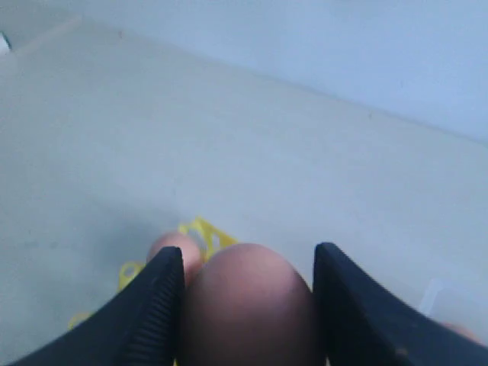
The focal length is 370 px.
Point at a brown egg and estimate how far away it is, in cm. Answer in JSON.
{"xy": [248, 314], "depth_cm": 9.0}
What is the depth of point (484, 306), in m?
0.298
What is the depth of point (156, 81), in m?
0.565
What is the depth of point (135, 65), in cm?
60.0
